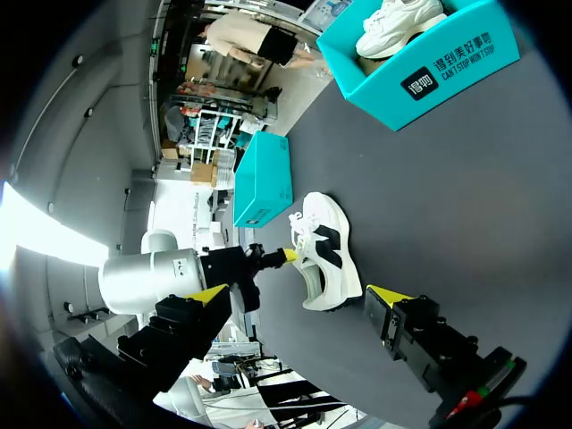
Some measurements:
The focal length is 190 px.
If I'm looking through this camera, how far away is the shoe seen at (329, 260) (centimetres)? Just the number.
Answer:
36.8
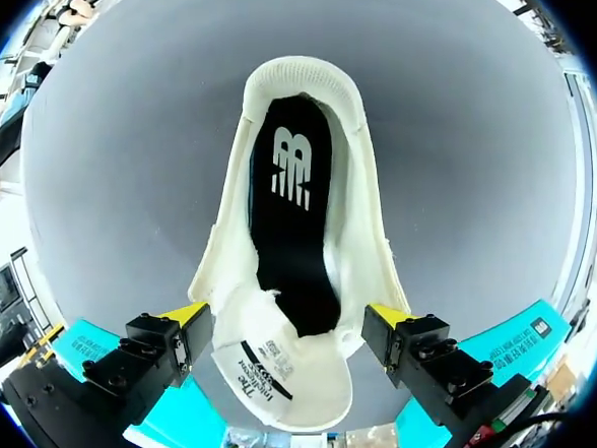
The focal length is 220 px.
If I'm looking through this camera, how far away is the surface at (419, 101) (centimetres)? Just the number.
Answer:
15.8
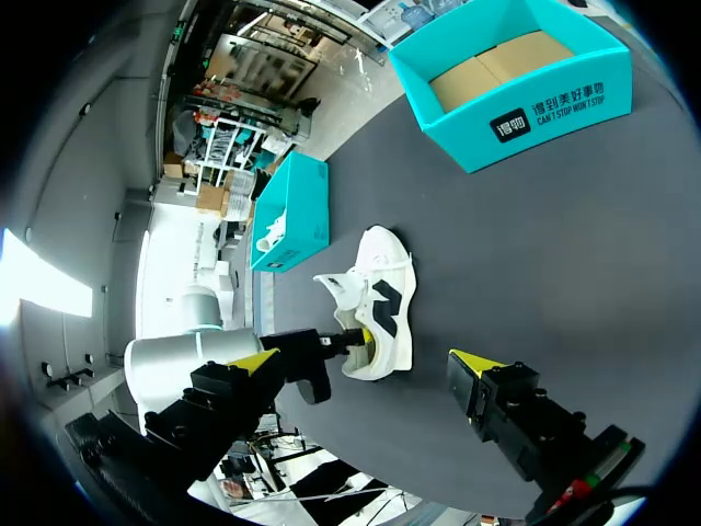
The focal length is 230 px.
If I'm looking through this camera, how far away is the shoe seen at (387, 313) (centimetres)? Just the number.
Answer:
39.2
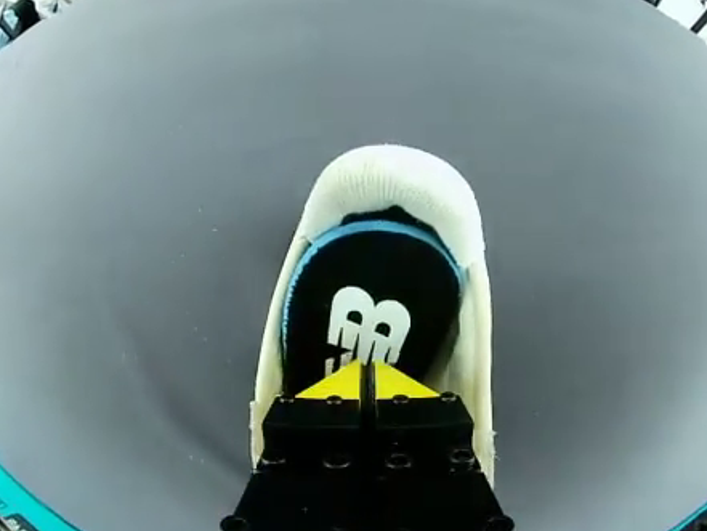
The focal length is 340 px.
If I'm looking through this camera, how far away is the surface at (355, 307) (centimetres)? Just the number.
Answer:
10.8
